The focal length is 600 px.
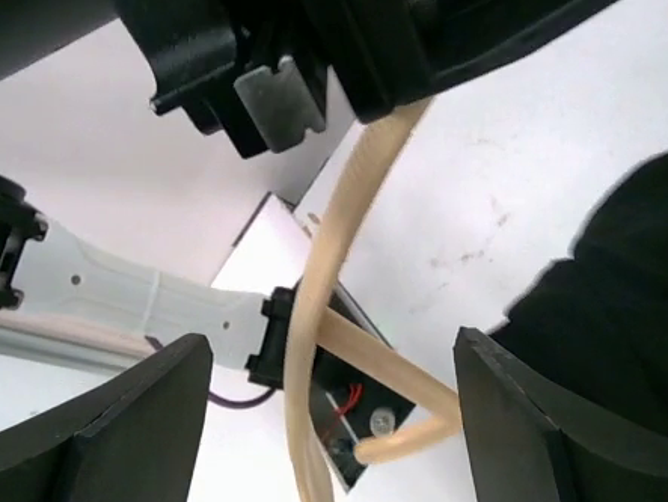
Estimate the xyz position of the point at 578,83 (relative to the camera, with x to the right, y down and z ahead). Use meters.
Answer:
(0.216, -0.148, 0.521)

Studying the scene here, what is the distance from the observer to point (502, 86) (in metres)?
0.58

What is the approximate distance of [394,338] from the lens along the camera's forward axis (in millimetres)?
579

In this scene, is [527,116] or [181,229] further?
[181,229]

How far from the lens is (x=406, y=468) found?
0.51m

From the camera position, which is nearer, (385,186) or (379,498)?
(379,498)

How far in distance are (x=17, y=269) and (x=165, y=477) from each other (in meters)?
0.31

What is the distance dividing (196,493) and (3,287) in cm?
44.6

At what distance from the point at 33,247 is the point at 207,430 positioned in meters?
0.44

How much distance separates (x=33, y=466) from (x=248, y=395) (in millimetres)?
658

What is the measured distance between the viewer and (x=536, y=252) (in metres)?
0.50

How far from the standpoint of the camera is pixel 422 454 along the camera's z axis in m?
0.51

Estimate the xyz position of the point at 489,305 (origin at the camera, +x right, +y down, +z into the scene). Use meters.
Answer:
(0.135, 0.047, 0.513)

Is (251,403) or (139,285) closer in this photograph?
(139,285)

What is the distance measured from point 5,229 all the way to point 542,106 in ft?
1.46

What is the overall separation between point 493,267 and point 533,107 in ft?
0.51

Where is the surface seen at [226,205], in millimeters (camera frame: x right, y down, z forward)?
(-145, -61, 819)

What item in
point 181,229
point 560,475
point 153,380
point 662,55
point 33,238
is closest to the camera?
point 560,475

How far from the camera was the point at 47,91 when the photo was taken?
2.108 ft

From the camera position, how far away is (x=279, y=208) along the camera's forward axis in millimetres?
794

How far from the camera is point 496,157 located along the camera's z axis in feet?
1.84

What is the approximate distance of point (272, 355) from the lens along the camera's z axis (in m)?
0.49

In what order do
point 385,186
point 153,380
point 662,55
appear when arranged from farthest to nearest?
point 385,186 > point 662,55 > point 153,380
